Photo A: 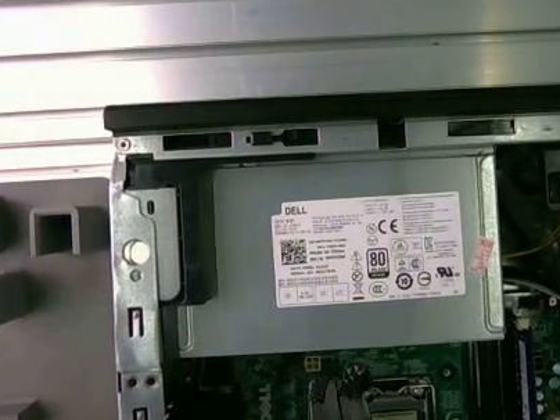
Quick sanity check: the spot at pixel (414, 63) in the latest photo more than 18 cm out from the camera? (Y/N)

Y

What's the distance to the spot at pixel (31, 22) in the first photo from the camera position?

Estimated at 38.3 cm.

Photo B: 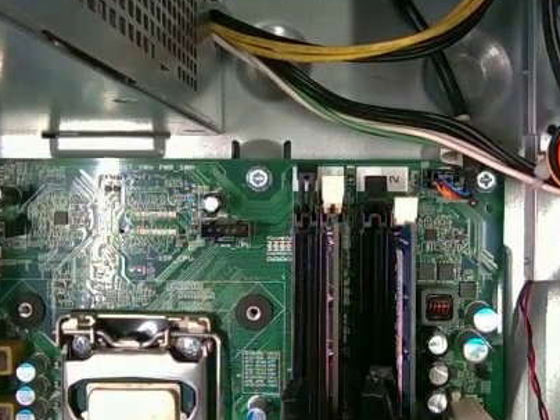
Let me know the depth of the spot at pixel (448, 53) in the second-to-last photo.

About 38.0 cm from the camera.

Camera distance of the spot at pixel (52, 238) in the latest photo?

Around 18.3 cm.

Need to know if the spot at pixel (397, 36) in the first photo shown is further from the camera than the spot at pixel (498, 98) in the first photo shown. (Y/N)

Y

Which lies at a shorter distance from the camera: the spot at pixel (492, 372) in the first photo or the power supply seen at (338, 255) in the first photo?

The power supply seen at (338, 255) in the first photo, it seems.

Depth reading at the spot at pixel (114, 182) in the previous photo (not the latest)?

Looks like 21.3 cm.

